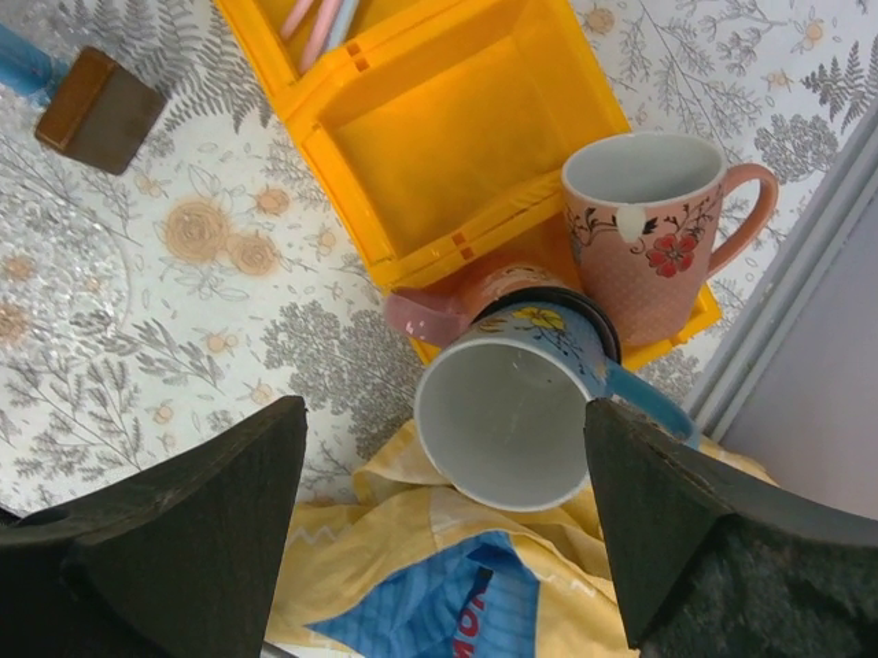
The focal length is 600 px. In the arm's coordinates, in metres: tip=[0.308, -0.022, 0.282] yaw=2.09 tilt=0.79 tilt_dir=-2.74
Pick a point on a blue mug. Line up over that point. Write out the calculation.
Blue mug: at (508, 384)
Going straight down, the gripper lands at: (409, 341)
Error right in the image ≈ 0.048 m
Error up in the image ≈ -0.019 m
Image right, in the arm's axes = (cos(yaw), sin(yaw)) = (cos(2.09), sin(2.09)) = (-0.496, 0.868)
Image up, in the arm's axes = (-sin(yaw), cos(yaw)) = (-0.868, -0.496)
Move = error right * image right + error up * image up = 0.048 * (-0.496, 0.868) + (-0.019) * (-0.868, -0.496) = (-0.007, 0.051) m
Goal = tip + move = (0.308, -0.022) + (-0.007, 0.051) = (0.301, 0.029) m
Length of the move = sqrt((-0.007)^2 + 0.051^2) = 0.051 m
Lined up to begin with (within 0.02 m)? 0.051 >= 0.02, so no
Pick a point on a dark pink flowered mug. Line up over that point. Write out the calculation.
Dark pink flowered mug: at (649, 181)
Going straight down, the gripper lands at: (409, 341)
Error right in the image ≈ 0.132 m
Error up in the image ≈ 0.086 m
Image right, in the arm's axes = (cos(yaw), sin(yaw)) = (cos(2.09), sin(2.09)) = (-0.496, 0.868)
Image up, in the arm's axes = (-sin(yaw), cos(yaw)) = (-0.868, -0.496)
Move = error right * image right + error up * image up = 0.132 * (-0.496, 0.868) + 0.086 * (-0.868, -0.496) = (-0.140, 0.072) m
Goal = tip + move = (0.308, -0.022) + (-0.140, 0.072) = (0.168, 0.050) m
Length of the move = sqrt((-0.140)^2 + 0.072^2) = 0.157 m
Lined up to begin with (within 0.02 m)? 0.157 >= 0.02, so no
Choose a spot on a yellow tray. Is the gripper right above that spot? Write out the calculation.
Yellow tray: at (439, 113)
Going straight down, the gripper lands at: (409, 341)
Error right in the image ≈ 0.027 m
Error up in the image ≈ 0.148 m
Image right, in the arm's axes = (cos(yaw), sin(yaw)) = (cos(2.09), sin(2.09)) = (-0.496, 0.868)
Image up, in the arm's axes = (-sin(yaw), cos(yaw)) = (-0.868, -0.496)
Move = error right * image right + error up * image up = 0.027 * (-0.496, 0.868) + 0.148 * (-0.868, -0.496) = (-0.142, -0.050) m
Goal = tip + move = (0.308, -0.022) + (-0.142, -0.050) = (0.166, -0.072) m
Length of the move = sqrt((-0.142)^2 + (-0.050)^2) = 0.151 m
Lined up (within 0.02 m)? 0.151 >= 0.02, so no
